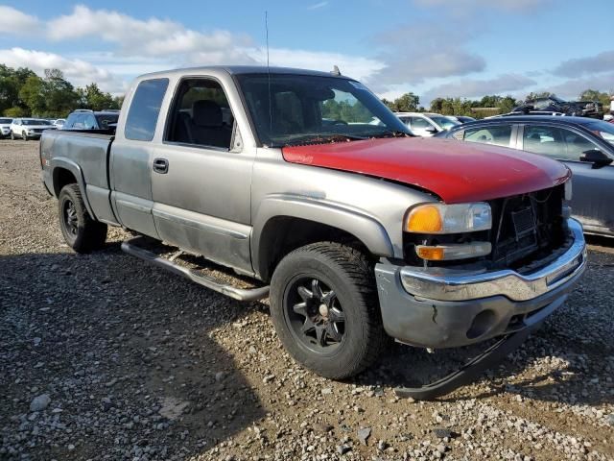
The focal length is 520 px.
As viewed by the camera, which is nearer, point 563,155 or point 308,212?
point 308,212

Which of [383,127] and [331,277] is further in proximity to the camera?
[383,127]

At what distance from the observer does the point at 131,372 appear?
3.41m

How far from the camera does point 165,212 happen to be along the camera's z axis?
419 cm

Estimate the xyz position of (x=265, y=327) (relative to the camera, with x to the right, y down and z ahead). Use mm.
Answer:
(-324, 755, 4008)

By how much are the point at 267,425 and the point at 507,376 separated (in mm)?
1574

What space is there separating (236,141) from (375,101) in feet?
5.04

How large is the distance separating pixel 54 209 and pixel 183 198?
19.4 feet

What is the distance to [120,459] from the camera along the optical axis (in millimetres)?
2578

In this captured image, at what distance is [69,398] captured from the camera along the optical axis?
3088 mm

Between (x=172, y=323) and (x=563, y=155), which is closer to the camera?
(x=172, y=323)

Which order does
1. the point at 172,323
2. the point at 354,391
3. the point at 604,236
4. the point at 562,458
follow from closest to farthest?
the point at 562,458, the point at 354,391, the point at 172,323, the point at 604,236

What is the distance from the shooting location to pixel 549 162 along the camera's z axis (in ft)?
11.3

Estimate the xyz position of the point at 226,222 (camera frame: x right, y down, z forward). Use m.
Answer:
(-0.57, -0.06, 3.66)

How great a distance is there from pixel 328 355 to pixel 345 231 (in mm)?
767

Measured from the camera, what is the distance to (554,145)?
6.52 meters

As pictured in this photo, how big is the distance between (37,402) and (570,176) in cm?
370

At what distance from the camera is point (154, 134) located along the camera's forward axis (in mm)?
4344

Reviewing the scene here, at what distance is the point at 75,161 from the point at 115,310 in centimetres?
197

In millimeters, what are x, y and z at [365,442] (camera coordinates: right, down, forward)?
(305, 1113, 2719)

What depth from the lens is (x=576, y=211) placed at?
6133 millimetres

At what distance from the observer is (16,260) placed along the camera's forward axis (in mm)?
5730

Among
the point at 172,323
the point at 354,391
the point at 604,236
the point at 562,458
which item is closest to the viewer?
the point at 562,458
